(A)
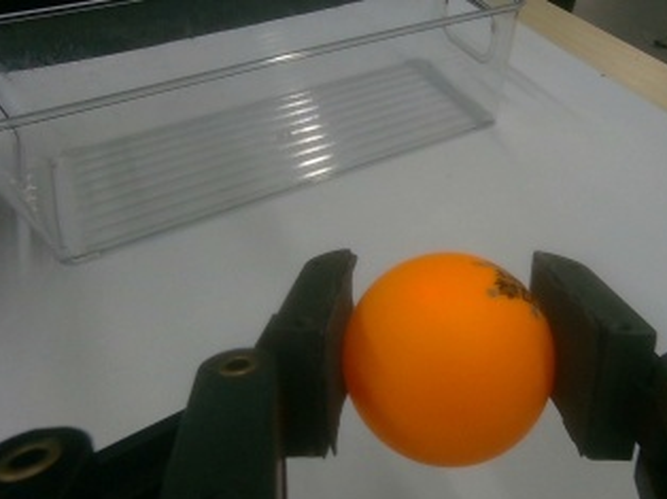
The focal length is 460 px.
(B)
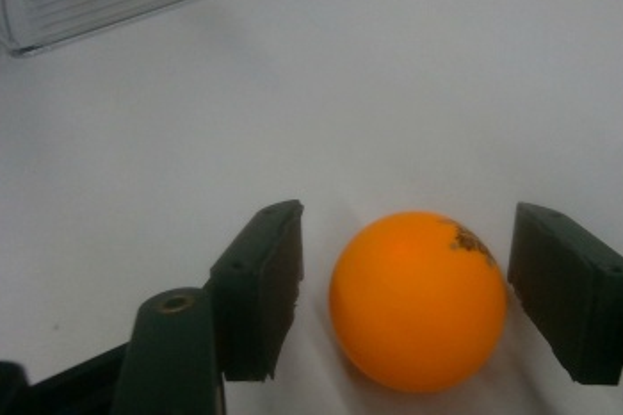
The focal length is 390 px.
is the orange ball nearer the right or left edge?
right
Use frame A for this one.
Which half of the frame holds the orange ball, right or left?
right
